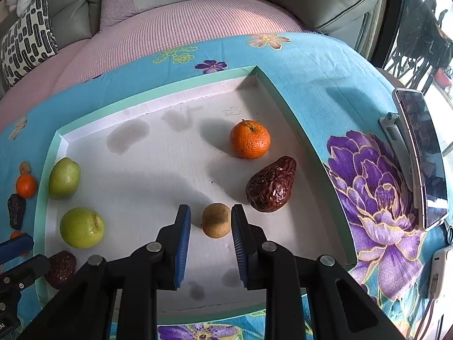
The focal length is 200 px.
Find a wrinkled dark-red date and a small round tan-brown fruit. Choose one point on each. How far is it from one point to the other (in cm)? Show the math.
Wrinkled dark-red date: pixel (269, 189), depth ≈ 13.5 cm
Small round tan-brown fruit: pixel (217, 213), depth ≈ 14.0 cm
Difference across the image ≈ 4.1 cm
Depth difference = 14.0 − 13.5 = 0.5 cm
Straight-line distance = √(difference across the image² + depth difference²) = √(4.1² + 0.5²) = 4.1 cm
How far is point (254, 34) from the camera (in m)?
0.32
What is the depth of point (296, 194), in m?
0.16
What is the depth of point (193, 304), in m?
0.12
